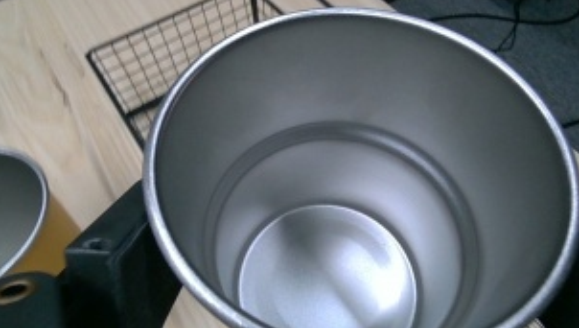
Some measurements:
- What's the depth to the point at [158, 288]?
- It's roughly 7.8 centimeters from the lens.
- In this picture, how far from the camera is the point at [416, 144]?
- Around 11.0 centimeters.
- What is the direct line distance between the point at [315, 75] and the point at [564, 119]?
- Looks like 135.8 centimeters.
